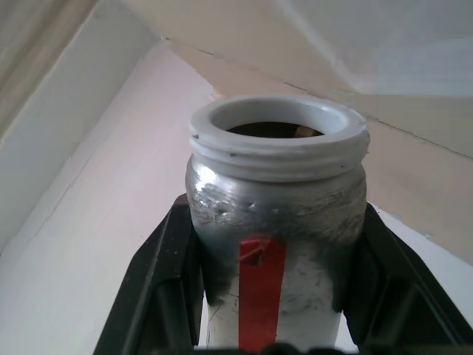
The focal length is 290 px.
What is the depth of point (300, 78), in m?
0.279
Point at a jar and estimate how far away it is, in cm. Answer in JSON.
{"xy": [278, 203], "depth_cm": 5.7}
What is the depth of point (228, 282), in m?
0.069
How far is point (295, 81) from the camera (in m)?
0.298
